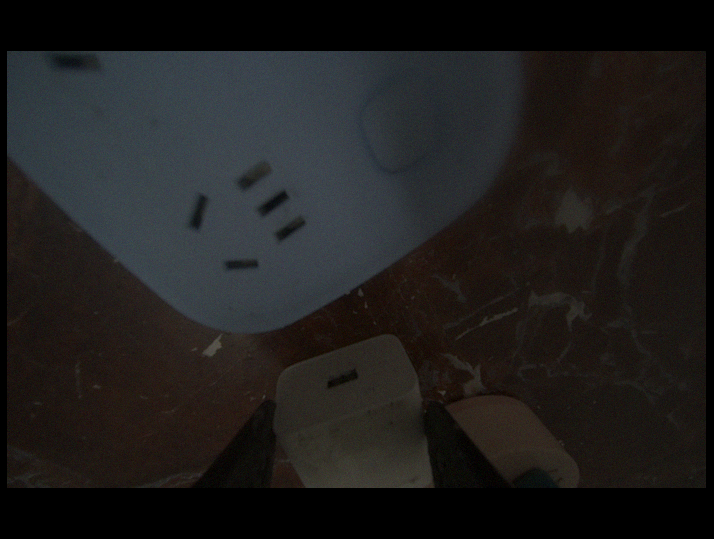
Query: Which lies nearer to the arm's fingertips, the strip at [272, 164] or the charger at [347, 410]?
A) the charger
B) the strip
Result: A
